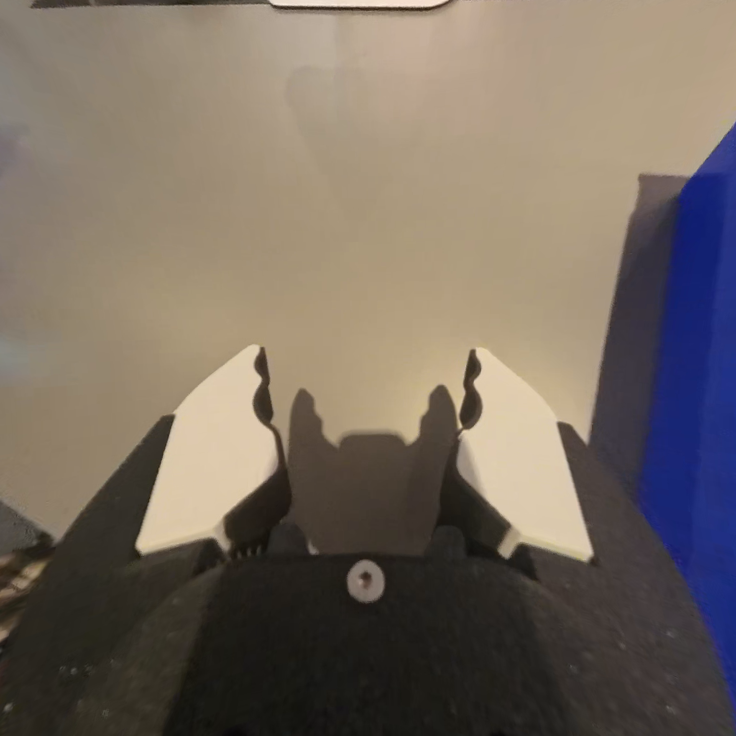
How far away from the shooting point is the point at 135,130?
13.78 inches

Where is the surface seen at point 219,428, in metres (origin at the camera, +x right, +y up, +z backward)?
(-0.039, -0.016, -0.082)

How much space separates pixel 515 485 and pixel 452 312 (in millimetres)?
173

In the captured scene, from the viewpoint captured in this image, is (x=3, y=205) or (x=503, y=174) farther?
(x=3, y=205)

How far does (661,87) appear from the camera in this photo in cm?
23.4

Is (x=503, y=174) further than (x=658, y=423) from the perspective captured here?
Yes

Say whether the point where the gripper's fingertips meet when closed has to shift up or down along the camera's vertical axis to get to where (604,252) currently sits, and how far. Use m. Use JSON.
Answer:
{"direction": "up", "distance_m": 0.071}

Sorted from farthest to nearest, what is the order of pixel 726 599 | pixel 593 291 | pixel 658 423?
pixel 593 291, pixel 658 423, pixel 726 599

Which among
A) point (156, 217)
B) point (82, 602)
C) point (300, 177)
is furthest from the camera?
point (156, 217)

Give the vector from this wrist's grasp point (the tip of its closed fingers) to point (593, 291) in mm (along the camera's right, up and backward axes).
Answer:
(153, 43, -66)

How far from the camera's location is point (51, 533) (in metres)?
0.25

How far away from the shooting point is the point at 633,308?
0.20 meters

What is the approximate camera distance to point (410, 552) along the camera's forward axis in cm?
19.4

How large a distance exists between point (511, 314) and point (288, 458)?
18.9cm

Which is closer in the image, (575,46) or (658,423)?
(658,423)

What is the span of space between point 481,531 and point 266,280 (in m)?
0.25

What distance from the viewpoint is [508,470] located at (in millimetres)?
72

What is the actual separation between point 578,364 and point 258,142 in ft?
1.14

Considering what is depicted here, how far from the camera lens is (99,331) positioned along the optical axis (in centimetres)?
28.9

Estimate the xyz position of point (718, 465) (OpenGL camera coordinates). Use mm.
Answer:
(142, -40, -125)

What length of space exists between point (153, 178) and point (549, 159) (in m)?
0.38

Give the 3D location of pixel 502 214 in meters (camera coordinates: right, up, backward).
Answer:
(0.103, 0.118, -0.236)

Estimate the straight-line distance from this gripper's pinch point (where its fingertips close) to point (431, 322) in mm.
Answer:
99

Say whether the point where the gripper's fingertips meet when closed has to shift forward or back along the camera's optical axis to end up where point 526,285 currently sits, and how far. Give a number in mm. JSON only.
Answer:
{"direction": "forward", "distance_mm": 76}

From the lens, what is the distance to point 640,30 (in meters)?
0.25

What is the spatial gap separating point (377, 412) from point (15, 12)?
841mm

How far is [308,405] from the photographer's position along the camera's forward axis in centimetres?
23.1
